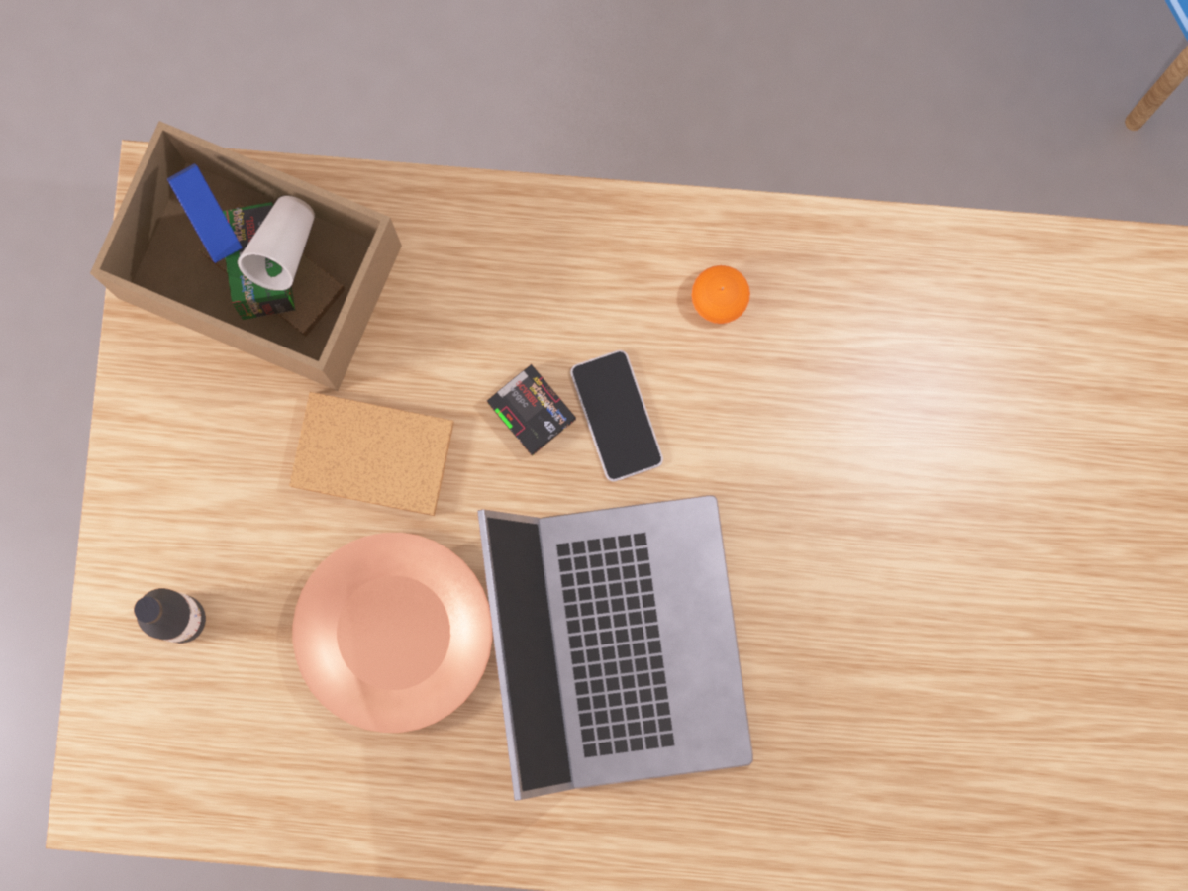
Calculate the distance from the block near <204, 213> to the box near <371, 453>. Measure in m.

Approx. 0.36m.

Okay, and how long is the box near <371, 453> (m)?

Approx. 0.18m.

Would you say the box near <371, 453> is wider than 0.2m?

Nope.

